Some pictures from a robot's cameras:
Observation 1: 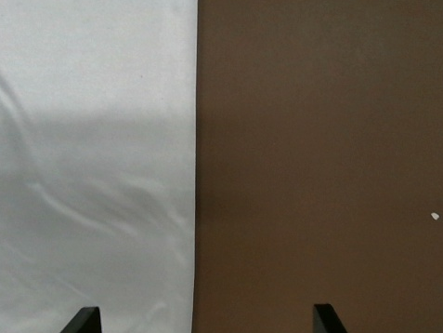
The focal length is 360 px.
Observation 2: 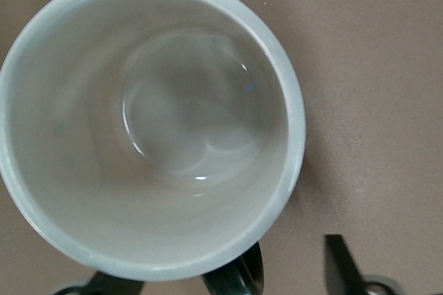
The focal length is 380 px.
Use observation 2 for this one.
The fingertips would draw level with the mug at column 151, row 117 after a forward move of 0.039 m.
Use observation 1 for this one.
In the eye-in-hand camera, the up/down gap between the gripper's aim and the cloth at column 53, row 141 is 0.074 m up.
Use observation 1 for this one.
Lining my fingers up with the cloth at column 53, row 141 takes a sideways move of 0.201 m left.
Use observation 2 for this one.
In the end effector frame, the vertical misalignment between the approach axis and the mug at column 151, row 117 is 0.052 m up.
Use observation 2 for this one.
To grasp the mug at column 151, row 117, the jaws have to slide left.
